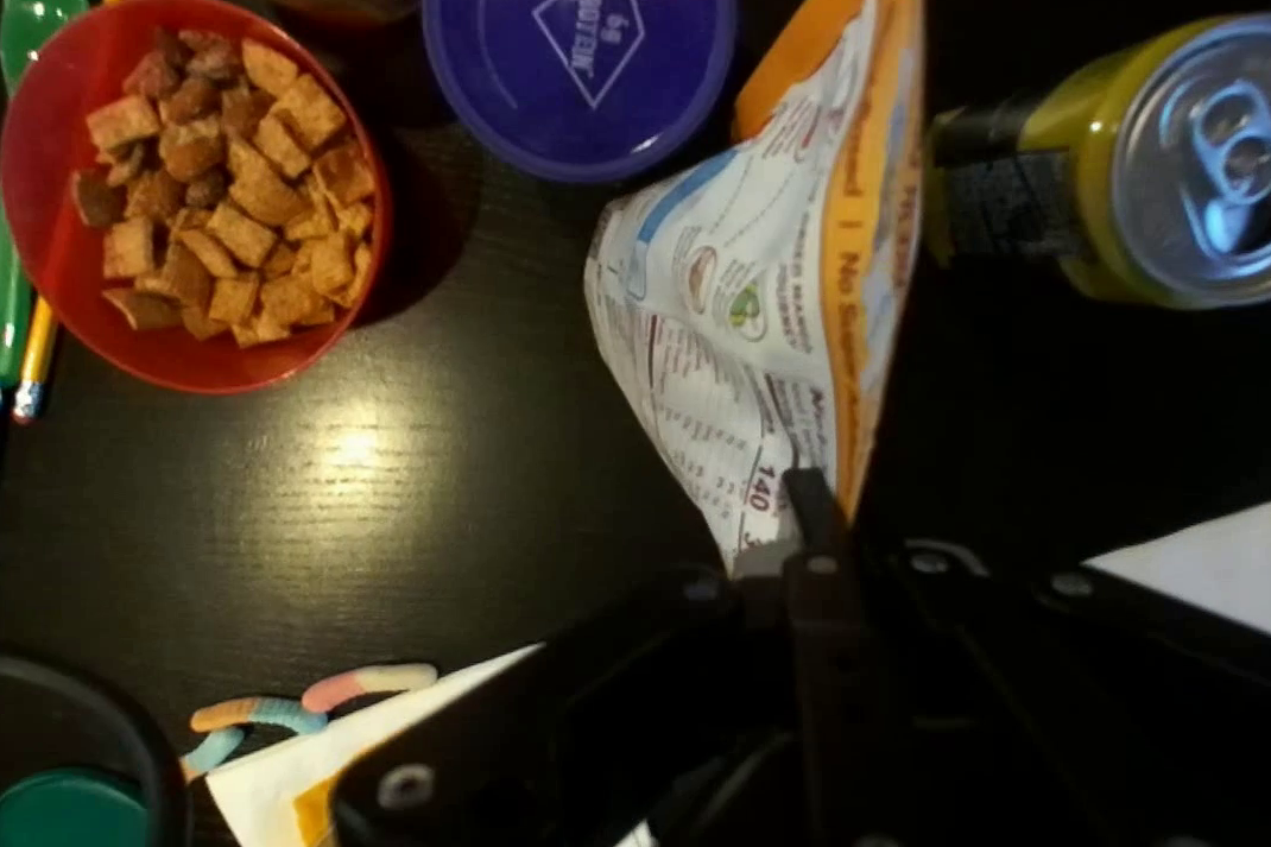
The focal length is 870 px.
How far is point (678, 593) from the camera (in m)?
0.119
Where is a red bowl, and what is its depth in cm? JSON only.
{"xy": [86, 58], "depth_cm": 26.9}
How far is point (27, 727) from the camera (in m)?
0.366
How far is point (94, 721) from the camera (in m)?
0.366
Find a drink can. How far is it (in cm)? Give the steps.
Position in the image: (1178, 174)
Opposite edges: (1144, 43), (1168, 306)
Span in the image = √((1168 − 1144)² + (306 − 43)²) = 264 px
Physical span ≈ 5.1 cm
Distance from the camera = focal length × physical span / span in the image = 870 × 5.1 / 264 = 16.8 cm
